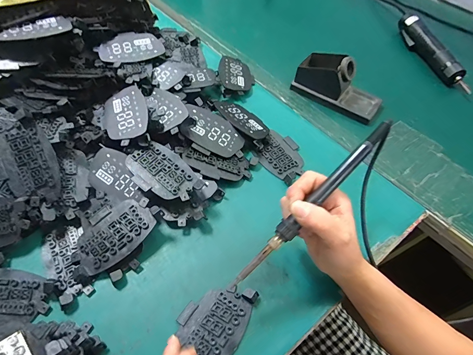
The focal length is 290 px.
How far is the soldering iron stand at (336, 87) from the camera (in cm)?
50.7
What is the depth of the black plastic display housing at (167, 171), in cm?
38.1
